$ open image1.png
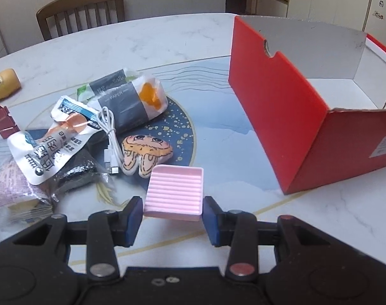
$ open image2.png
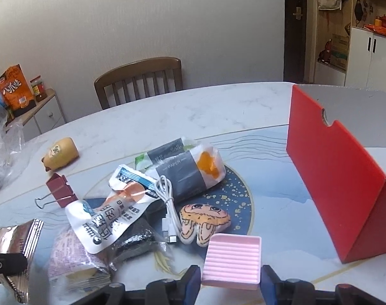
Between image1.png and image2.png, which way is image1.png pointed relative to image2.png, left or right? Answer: right
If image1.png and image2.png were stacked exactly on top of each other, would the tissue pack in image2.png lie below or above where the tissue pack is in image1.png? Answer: below
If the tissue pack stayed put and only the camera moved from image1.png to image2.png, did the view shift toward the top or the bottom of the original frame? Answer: the top
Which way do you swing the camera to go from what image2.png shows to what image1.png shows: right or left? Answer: right
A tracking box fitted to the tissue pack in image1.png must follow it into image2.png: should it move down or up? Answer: down
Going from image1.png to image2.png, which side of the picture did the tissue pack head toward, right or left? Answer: right
